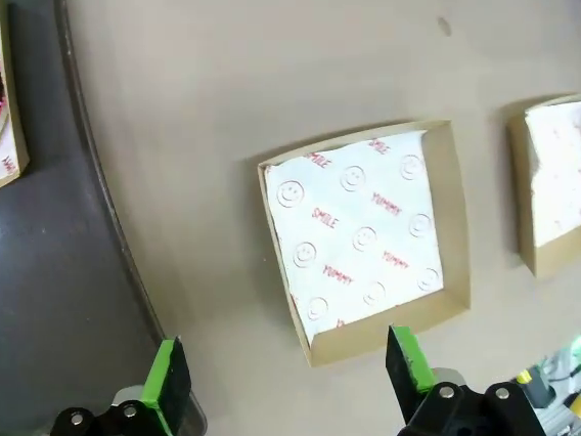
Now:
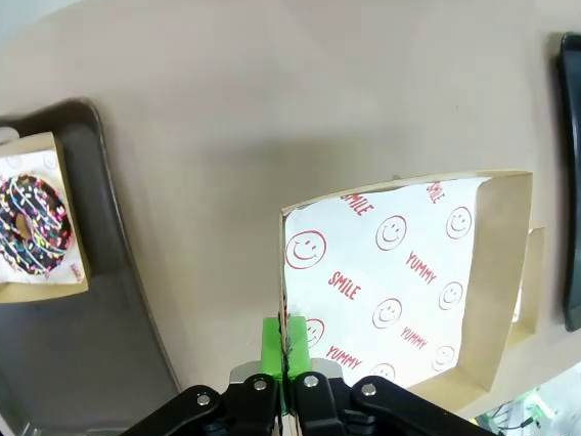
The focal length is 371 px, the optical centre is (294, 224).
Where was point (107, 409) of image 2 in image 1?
[68, 391]
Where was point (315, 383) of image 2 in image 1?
on the gripper
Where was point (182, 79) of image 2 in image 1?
out of view
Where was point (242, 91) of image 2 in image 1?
out of view
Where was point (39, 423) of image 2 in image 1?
out of view
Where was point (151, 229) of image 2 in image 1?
[117, 89]
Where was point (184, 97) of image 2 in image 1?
out of view
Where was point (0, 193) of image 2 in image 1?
out of view
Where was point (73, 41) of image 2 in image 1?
out of view
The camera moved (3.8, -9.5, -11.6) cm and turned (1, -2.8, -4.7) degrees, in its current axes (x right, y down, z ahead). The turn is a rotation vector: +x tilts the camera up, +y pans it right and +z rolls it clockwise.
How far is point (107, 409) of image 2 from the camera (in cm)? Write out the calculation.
In image 1: (68, 391)
Lens distortion: too large to triangulate
Depth by eye ≈ 36.5 cm
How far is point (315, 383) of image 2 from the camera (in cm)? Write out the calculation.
In image 1: it moves with the camera, so can't triangulate
Depth by eye ≈ 9.9 cm
